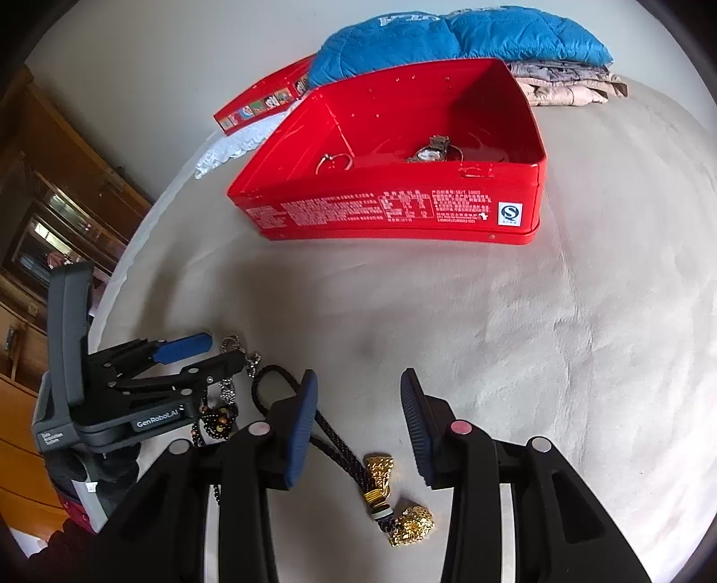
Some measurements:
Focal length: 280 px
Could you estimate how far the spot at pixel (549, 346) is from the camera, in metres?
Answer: 0.13 m.
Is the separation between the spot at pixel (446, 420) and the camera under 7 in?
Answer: Yes.
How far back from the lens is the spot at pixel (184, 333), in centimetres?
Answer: 25 cm.
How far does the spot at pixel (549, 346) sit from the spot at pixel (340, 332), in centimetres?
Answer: 13 cm.
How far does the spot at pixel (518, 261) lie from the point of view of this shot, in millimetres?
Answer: 158 mm.
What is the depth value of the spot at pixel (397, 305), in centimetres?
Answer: 18 cm.
